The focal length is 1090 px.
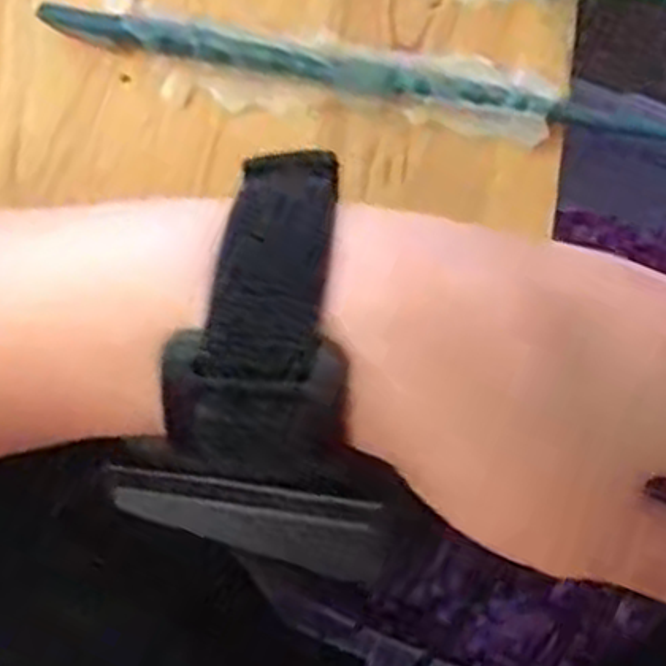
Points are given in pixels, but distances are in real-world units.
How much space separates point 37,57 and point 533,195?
153mm

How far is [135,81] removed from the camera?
335 millimetres

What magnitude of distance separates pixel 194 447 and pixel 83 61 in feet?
0.53

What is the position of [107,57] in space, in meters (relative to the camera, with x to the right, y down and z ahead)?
(-0.066, -0.081, 0.335)

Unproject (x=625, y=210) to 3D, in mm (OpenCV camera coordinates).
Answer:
(243, -101, 898)

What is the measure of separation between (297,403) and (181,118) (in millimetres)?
148

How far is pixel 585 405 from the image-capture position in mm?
222

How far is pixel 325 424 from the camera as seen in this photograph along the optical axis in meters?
0.21

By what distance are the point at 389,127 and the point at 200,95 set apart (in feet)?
0.18

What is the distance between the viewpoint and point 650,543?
24.9 centimetres

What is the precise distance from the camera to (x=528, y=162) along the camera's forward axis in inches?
12.84

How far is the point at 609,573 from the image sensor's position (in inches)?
9.48

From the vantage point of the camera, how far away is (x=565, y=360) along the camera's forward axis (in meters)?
0.21

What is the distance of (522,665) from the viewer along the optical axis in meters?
0.81

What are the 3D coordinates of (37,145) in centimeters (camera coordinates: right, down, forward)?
(-8.5, -5.4, 32.8)

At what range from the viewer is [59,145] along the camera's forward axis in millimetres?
328

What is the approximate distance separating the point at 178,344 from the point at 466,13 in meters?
0.18
